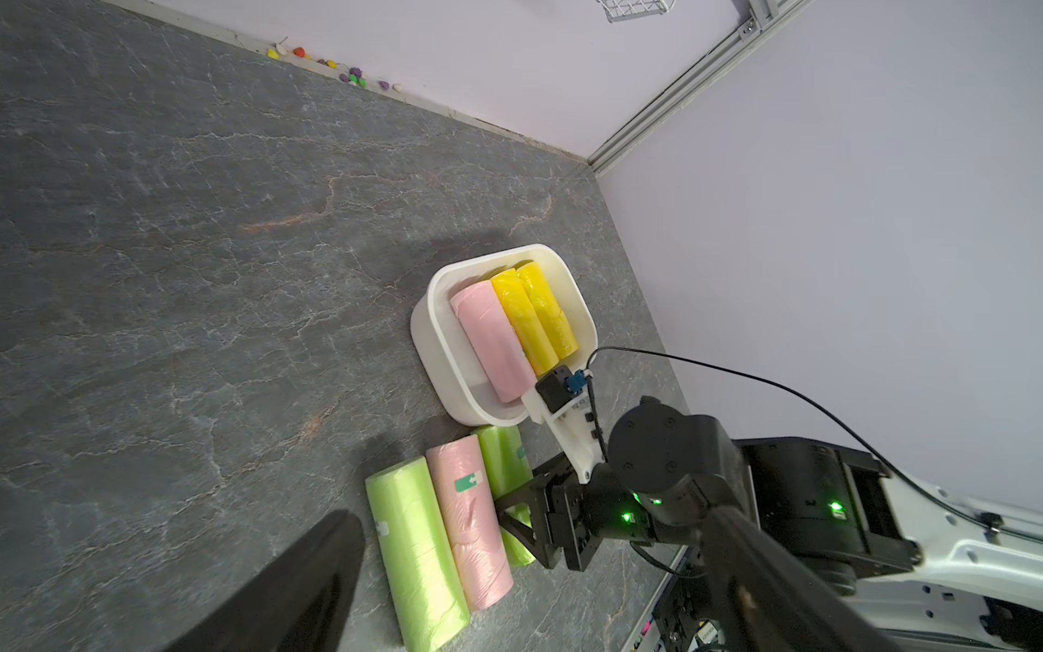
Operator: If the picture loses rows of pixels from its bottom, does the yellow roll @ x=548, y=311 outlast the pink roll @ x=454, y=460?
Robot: Yes.
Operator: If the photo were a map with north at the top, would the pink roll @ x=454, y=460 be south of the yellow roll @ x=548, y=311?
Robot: Yes.
